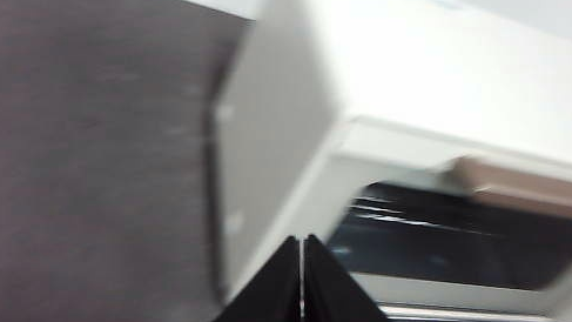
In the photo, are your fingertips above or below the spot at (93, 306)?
Above.

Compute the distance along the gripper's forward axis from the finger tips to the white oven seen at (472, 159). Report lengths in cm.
Around 17cm.

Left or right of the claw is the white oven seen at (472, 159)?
Right.

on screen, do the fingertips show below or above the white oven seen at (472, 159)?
Below.

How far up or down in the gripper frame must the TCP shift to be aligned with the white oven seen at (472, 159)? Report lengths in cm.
6cm down.

